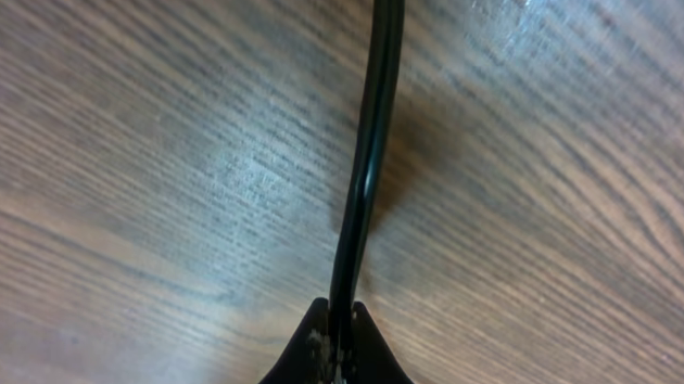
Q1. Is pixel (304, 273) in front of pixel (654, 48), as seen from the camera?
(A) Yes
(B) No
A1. (B)

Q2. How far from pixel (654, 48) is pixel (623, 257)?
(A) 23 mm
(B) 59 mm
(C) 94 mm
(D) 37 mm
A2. (B)

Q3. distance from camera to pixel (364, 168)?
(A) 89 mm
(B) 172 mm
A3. (A)

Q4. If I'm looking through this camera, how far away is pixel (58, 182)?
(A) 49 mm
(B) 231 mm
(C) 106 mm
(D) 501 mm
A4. (C)

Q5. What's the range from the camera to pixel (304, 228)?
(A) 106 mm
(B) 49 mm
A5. (A)

